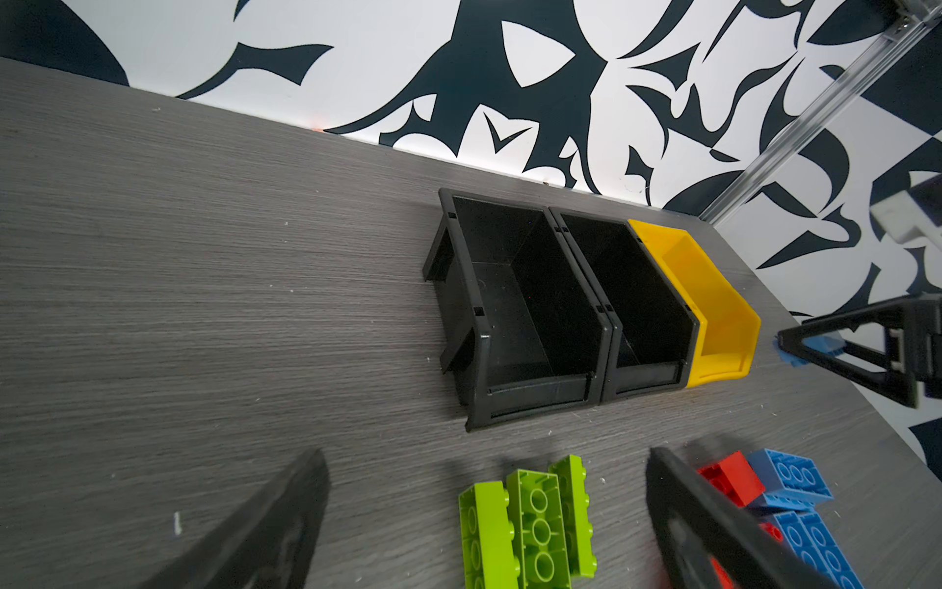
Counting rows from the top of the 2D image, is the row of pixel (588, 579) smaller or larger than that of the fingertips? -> The row number is larger for pixel (588, 579).
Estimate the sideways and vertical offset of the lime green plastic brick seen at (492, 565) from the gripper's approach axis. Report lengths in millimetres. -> To line the gripper up with the lime green plastic brick seen at (492, 565) in its own frame, it should move 6 millimeters to the right and 119 millimeters down.
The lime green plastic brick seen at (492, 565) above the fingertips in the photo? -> No.
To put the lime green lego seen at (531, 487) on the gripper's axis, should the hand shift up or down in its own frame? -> To aim directly at the lime green lego seen at (531, 487), the end effector must shift, in its own frame, down.
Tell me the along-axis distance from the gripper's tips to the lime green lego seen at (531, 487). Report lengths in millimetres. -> In the pointing direction, the distance still to close between the jaws and the lime green lego seen at (531, 487) is 85 millimeters.
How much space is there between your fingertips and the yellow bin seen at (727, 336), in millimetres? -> The Euclidean distance from the gripper fingertips to the yellow bin seen at (727, 336) is 422 millimeters.
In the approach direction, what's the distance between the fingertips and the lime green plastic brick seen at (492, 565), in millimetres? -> Counting only the direction the gripper points, the lime green plastic brick seen at (492, 565) is ahead of the jaw tips by 31 millimeters.
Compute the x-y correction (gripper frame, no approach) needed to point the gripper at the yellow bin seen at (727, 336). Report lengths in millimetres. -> To line the gripper up with the yellow bin seen at (727, 336) in its own frame, it should move 297 millimeters to the right and 144 millimeters down.
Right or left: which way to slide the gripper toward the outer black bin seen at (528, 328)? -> Relative to the gripper, the outer black bin seen at (528, 328) is on the right.
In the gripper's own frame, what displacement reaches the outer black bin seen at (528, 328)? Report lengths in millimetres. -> In the end effector's own frame, reaching the outer black bin seen at (528, 328) takes a move of 50 millimeters to the right, 103 millimeters down and 221 millimeters forward.
